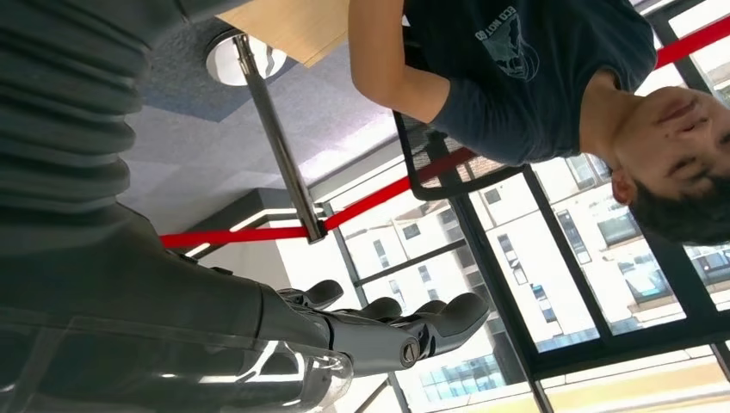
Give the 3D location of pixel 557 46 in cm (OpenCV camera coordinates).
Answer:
(26.6, -22.6, 50.5)

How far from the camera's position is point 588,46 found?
1.635ft

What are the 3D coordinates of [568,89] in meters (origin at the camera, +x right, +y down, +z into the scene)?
(0.284, -0.170, 0.510)

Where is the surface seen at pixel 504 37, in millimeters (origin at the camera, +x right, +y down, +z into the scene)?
(200, -248, 525)

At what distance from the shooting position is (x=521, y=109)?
52.2 centimetres

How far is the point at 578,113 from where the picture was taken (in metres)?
0.514

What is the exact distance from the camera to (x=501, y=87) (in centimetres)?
52.8

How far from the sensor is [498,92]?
0.529 m

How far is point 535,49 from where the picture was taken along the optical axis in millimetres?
514

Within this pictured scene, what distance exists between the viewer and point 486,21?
53.2cm

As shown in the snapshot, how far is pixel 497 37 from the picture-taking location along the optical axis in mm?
528

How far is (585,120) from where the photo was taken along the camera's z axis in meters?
0.513
